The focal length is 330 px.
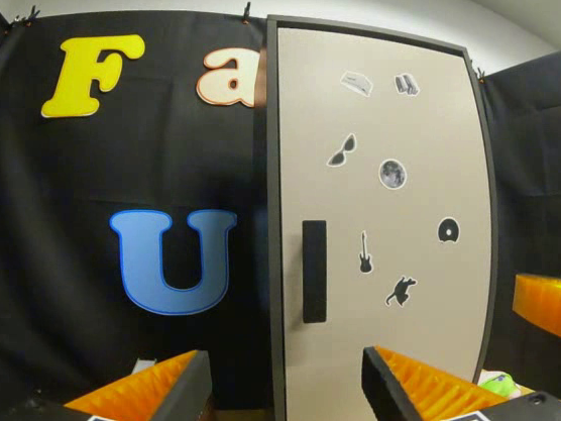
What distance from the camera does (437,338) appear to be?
0.413 metres

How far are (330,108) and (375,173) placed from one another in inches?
4.61

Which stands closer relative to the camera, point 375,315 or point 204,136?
point 375,315

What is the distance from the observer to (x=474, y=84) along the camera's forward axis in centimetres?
44.4

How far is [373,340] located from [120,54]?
3.127ft

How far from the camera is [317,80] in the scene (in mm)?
416

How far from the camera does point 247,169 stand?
816 millimetres

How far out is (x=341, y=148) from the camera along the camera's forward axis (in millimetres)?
412

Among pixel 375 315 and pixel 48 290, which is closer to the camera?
pixel 375 315

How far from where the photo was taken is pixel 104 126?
700 millimetres

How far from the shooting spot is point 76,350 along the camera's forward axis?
64.9 centimetres

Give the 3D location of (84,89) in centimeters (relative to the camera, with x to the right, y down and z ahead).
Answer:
(-51.6, -35.6, 67.7)

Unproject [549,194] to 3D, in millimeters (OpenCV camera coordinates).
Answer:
(924, -54, 824)

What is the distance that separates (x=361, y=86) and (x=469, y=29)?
151.1cm

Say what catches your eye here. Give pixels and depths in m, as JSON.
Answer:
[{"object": "black vertical handle", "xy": [314, 271], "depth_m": 0.371}, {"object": "cabinet", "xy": [384, 237], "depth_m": 0.411}]

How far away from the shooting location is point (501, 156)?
995mm

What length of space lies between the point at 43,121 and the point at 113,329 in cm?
63.4

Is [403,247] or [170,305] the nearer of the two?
[403,247]
